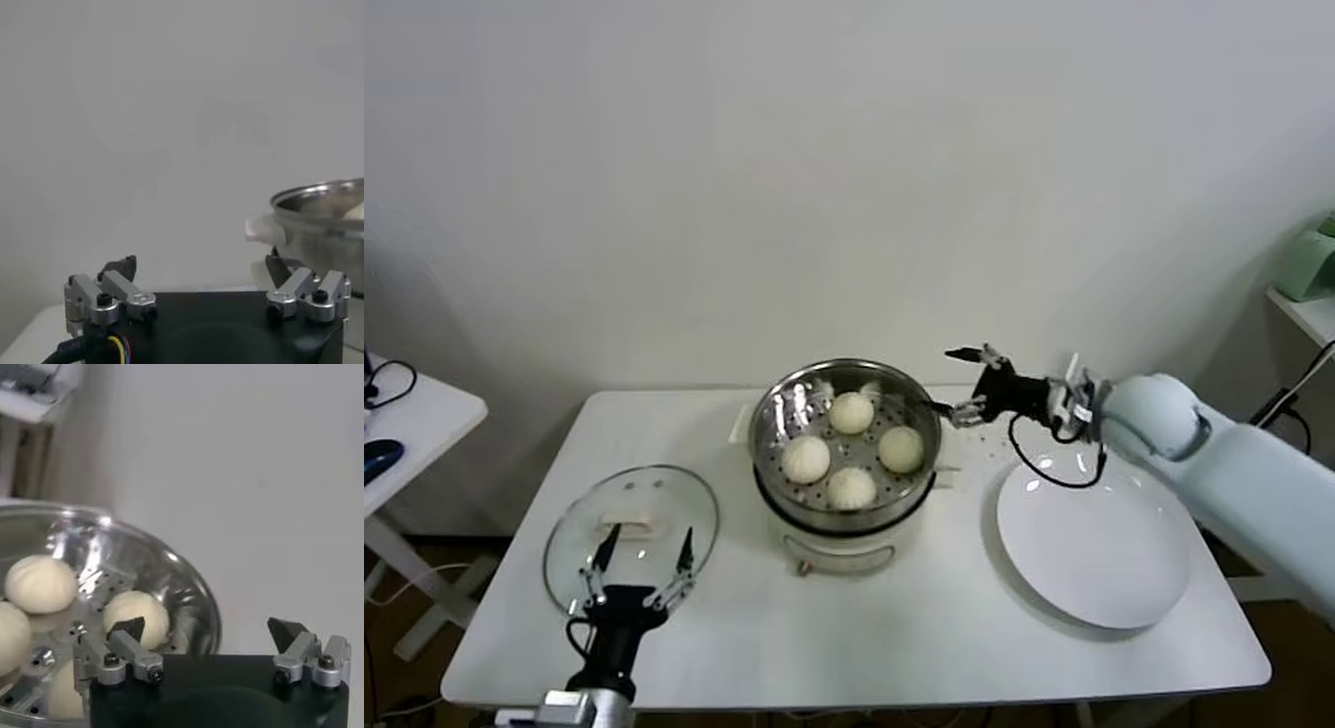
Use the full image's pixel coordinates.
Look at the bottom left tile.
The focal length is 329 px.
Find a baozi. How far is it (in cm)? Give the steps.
Position in the image: (43, 582)
Edges: (41, 555), (41, 613)
Size in pixels = 613 - 555 = 58 px
Actual size ≈ 6.8 cm
Depth = focal length × actual size / size in pixels = 329 × 6.8 / 58 = 38.6 cm
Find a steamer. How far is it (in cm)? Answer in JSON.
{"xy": [170, 562], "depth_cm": 44.7}
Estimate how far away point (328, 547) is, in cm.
43.3
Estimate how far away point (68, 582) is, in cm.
38.7
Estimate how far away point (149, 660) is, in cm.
15.1
